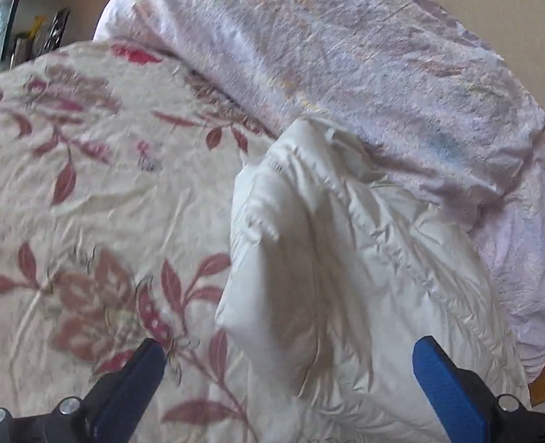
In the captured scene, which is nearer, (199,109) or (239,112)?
(199,109)

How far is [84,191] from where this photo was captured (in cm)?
17.6

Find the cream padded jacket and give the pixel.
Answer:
(341, 291)

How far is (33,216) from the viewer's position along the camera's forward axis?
5.62 inches

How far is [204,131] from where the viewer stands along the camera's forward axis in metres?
0.304

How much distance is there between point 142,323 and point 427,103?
1.313 feet

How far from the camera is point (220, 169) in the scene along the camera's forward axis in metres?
0.286

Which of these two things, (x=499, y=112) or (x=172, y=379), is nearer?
(x=172, y=379)

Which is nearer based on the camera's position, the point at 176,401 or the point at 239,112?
the point at 176,401

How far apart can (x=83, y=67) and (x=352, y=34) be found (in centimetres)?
31.8

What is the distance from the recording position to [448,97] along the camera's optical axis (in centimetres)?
33.9

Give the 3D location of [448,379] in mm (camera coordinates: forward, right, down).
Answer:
(77, 58, 50)

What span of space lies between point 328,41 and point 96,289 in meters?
0.364

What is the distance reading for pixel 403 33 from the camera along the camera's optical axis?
1.026 ft

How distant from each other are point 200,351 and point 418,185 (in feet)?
1.097

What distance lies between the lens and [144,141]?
0.806 feet

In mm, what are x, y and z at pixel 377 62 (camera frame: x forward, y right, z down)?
(339, 130, -210)

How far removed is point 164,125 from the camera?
0.274 m

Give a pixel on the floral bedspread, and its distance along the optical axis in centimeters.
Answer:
[46,212], 15.0 centimeters

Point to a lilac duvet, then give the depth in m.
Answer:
[366,64], 0.339 m
